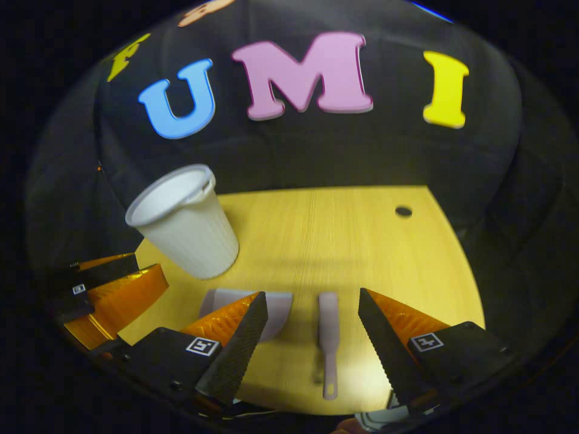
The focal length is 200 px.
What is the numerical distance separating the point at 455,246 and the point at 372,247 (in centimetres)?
21.9

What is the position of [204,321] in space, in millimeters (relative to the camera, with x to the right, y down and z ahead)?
(-53, 70, 91)

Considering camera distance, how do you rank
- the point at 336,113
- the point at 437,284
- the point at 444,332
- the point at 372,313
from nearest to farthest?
the point at 444,332 → the point at 372,313 → the point at 437,284 → the point at 336,113

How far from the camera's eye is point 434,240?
353 millimetres

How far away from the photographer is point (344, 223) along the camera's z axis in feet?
1.470

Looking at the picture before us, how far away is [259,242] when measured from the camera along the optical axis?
1.474ft

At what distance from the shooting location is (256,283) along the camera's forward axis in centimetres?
36.2

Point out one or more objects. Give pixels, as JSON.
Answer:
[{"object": "broom", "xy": [329, 337]}, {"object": "dustpan", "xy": [278, 307]}, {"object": "garbage bin", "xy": [184, 226]}]

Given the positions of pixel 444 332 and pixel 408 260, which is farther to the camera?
pixel 408 260

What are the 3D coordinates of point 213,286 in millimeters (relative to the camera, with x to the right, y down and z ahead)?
(-170, 169, 373)

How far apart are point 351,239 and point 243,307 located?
33.7cm

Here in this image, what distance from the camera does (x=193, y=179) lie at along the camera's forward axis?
1.135 feet

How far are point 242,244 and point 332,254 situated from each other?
8.44 inches

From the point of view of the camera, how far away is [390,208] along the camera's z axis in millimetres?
460

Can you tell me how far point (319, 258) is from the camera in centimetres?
38.4

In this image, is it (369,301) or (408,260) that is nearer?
(369,301)

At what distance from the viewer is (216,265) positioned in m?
0.366

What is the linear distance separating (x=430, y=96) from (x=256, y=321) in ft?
1.840
